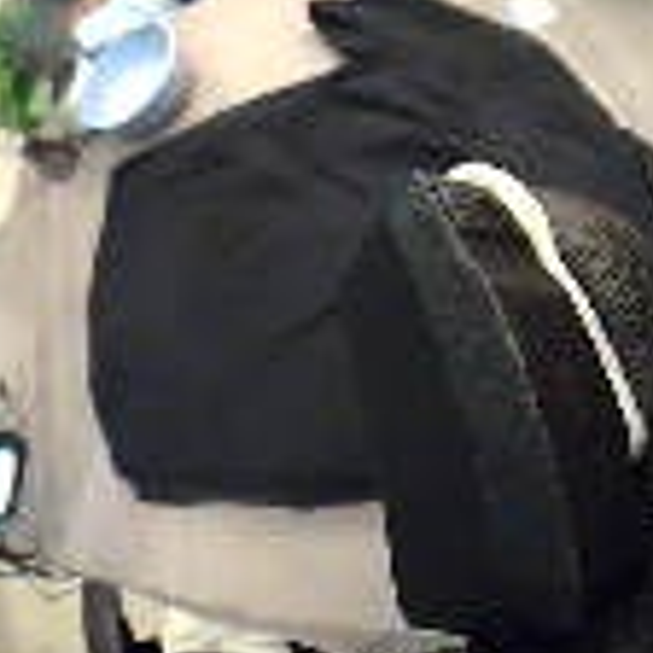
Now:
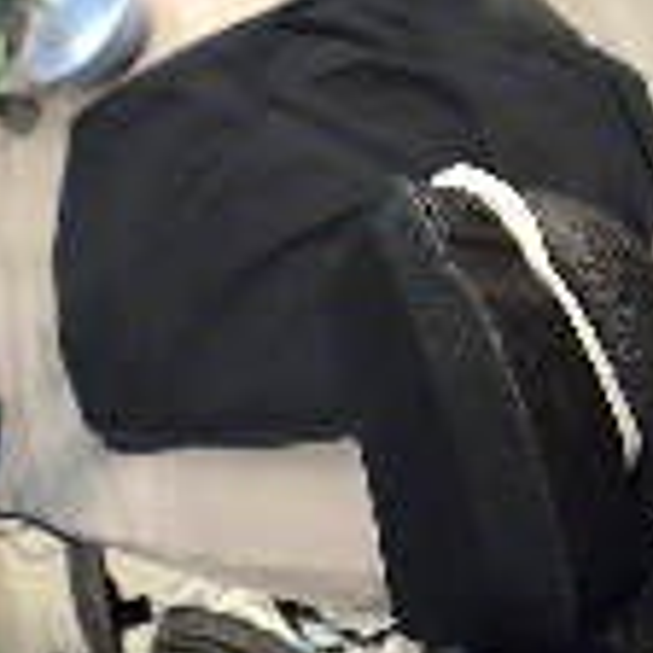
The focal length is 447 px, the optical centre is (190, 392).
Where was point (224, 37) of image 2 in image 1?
[271, 102]
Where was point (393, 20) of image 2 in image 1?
[436, 96]
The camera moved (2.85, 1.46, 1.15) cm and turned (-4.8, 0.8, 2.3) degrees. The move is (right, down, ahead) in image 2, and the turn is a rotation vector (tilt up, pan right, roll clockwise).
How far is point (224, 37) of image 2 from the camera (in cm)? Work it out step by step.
Match in image 1: (271, 102)
Lens distortion: too large to triangulate
Estimated depth ≈ 35.4 cm
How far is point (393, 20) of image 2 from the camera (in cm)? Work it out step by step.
Match in image 1: (436, 96)
Lens distortion: too large to triangulate
Estimated depth ≈ 25.5 cm
